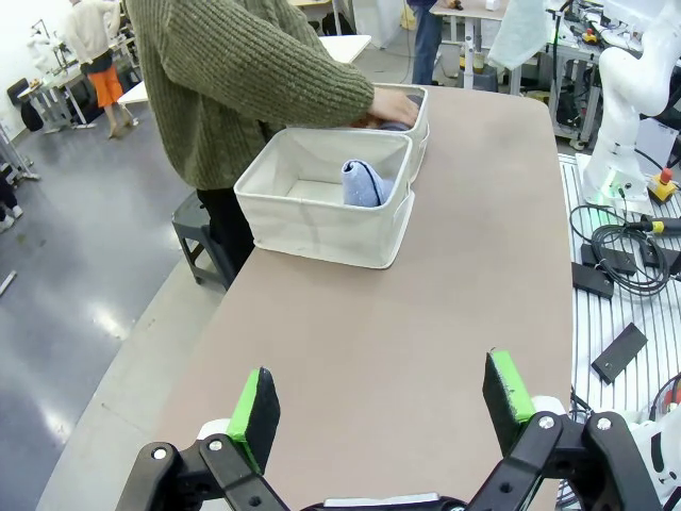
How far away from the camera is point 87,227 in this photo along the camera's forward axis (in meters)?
2.382

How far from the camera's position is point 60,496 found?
3.779 ft

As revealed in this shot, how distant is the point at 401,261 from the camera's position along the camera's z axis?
0.671 meters

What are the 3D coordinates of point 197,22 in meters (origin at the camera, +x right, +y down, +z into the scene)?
(-0.213, -0.358, 0.480)

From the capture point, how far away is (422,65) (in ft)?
8.456

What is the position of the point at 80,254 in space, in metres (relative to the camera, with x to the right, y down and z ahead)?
(-1.731, -0.032, 2.191)

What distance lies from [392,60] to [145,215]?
2758 mm

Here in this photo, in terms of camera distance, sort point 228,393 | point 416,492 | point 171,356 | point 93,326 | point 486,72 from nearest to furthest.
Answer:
point 416,492, point 228,393, point 171,356, point 93,326, point 486,72

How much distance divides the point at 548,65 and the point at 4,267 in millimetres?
4599

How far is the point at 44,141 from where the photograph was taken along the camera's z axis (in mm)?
3845

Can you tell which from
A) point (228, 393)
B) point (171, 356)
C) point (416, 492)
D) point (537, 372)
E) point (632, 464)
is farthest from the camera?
point (171, 356)

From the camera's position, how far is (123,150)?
3.073 m

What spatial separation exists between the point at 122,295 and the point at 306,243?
66.37 inches

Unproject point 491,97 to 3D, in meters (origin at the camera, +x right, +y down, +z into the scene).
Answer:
(0.461, -0.489, 1.032)

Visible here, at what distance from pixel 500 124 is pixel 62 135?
16.250 ft

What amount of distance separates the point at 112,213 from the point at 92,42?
173.5 centimetres

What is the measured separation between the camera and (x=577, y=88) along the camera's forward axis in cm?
207.4

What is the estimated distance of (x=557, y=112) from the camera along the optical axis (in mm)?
2232

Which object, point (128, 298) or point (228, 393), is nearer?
point (228, 393)

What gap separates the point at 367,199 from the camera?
60.3cm

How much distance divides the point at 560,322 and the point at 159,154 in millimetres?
3121

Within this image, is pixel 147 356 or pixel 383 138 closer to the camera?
pixel 383 138

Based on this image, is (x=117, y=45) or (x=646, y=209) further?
(x=117, y=45)
